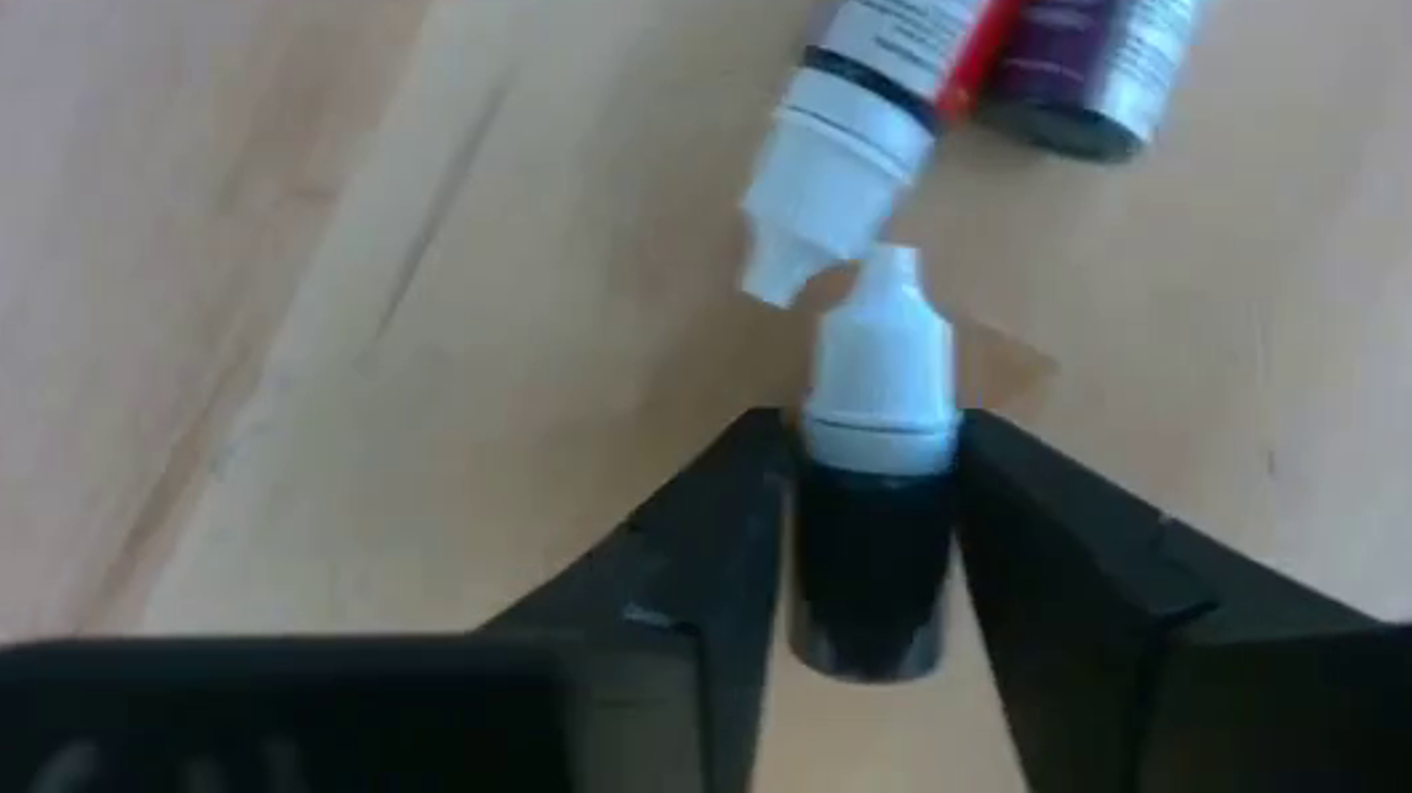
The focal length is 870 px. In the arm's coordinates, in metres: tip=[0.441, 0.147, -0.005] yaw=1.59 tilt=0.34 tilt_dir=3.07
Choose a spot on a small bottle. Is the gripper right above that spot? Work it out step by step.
Small bottle: at (1082, 81)
Where the gripper would land: (888, 459)
Offset right in the picture: about 0.017 m
Offset up in the picture: about 0.043 m
Picture right, in the arm's axes = (cos(yaw), sin(yaw)) = (cos(1.59), sin(1.59)) = (-0.019, 1.000)
Picture up, in the arm's axes = (-sin(yaw), cos(yaw)) = (-1.000, -0.019)
Move = offset right * picture right + offset up * picture up = 0.017 * (-0.019, 1.000) + 0.043 * (-1.000, -0.019) = (-0.043, 0.016) m
Target = tip + move = (0.441, 0.147) + (-0.043, 0.016) = (0.398, 0.163) m
Distance to move = sqrt((-0.043)^2 + 0.016^2) = 0.046 m
Lined up (within 0.02 m)? 0.046 >= 0.02, so no
